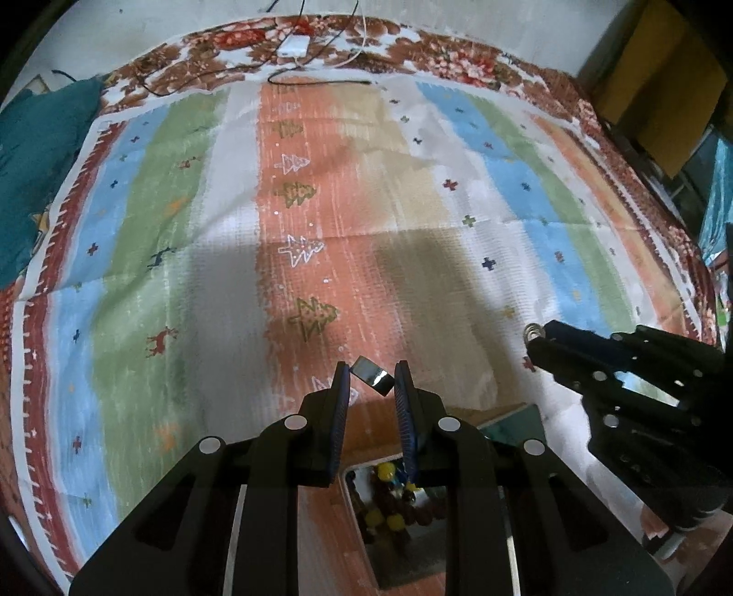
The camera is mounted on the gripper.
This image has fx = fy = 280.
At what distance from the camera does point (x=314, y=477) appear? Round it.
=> 0.06 m
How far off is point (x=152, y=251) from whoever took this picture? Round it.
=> 0.22 m
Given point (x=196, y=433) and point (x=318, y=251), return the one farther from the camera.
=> Point (x=318, y=251)
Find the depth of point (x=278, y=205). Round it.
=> 0.26 m
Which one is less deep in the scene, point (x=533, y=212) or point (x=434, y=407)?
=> Point (x=434, y=407)
